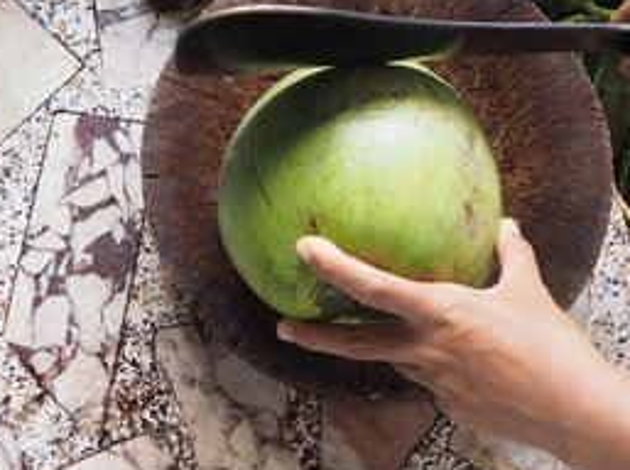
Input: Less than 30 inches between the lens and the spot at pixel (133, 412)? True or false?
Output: False
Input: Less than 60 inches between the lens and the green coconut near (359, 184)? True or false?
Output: True
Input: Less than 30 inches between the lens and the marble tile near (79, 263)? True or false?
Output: False
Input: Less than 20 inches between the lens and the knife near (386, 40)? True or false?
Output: False
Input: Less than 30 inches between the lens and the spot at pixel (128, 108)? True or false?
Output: False
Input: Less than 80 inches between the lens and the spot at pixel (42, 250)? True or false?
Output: True
